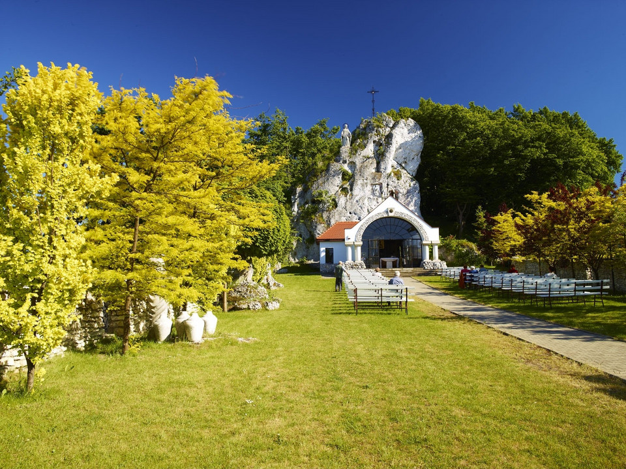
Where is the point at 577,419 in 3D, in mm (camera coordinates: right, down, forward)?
(3538, 2469, 4527)

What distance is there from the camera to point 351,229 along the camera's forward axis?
108 ft

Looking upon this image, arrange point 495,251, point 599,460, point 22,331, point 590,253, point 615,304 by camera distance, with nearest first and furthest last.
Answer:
point 599,460 → point 22,331 → point 615,304 → point 590,253 → point 495,251

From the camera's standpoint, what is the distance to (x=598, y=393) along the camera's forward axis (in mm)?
5258

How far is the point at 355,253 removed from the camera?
33.4 m

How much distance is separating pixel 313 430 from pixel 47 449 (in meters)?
3.27

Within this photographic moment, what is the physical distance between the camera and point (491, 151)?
47.9 m

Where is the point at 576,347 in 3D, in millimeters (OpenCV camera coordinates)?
(6004, 2568, 7703)

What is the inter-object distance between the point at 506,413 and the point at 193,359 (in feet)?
20.0

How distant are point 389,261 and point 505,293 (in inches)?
637

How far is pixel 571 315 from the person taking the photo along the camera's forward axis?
11.3 m

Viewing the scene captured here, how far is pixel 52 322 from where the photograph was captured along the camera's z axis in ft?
17.4

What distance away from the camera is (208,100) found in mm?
8633

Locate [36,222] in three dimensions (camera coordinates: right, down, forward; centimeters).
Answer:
(-441, -19, 539)

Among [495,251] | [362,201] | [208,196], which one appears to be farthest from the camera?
[362,201]

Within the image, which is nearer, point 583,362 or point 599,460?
point 599,460

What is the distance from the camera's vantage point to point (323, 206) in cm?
4372

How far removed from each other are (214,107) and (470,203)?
46.6 m

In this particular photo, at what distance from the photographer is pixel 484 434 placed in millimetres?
4227

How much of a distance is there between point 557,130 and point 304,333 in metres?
50.1

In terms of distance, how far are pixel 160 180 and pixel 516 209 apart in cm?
4978

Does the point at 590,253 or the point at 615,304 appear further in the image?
the point at 590,253

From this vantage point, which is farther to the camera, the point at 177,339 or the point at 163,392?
the point at 177,339
